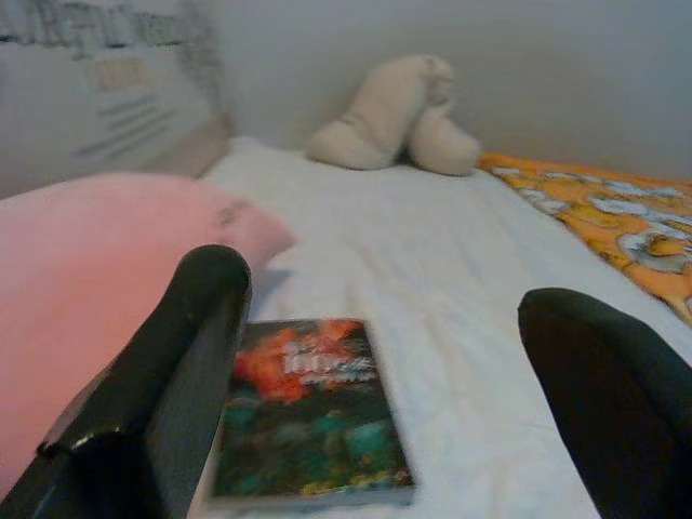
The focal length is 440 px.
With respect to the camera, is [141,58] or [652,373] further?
[141,58]

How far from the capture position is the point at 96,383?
0.06m

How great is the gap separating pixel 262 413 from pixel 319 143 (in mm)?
917

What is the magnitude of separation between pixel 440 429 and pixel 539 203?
31.35 inches

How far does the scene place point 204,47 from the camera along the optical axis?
112.4 cm

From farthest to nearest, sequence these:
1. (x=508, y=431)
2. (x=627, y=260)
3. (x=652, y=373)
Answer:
(x=627, y=260) → (x=508, y=431) → (x=652, y=373)

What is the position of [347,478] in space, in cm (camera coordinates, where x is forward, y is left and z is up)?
(30.4, 0.1, -14.9)

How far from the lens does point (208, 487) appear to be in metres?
0.29

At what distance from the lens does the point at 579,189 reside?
1.17m

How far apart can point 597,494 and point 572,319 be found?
1.19 inches

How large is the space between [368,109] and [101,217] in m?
0.94

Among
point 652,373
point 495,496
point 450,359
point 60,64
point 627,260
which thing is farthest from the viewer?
point 627,260

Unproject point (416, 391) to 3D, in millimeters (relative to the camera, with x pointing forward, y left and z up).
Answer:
(406, -62, -119)

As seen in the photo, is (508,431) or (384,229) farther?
(384,229)

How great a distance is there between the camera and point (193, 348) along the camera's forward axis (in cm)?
6.9

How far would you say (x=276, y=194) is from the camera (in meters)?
0.88

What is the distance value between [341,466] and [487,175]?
3.500 ft

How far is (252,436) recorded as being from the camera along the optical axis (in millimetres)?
328

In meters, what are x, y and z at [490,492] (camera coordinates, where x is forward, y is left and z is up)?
(0.322, -0.103, -0.169)

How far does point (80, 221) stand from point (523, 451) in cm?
39.4

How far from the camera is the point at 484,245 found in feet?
2.50

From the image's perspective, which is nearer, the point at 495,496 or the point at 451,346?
the point at 495,496

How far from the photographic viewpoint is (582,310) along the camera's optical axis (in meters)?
0.09
